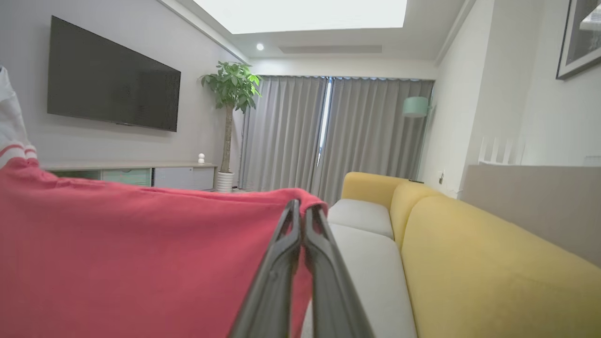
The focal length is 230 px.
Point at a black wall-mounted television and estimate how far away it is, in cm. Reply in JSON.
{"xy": [113, 75], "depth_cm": 198.3}
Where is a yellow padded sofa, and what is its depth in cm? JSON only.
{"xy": [469, 262], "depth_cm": 53.3}
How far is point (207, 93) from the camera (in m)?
3.206
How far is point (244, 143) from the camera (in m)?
4.162
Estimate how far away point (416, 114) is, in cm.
280.2
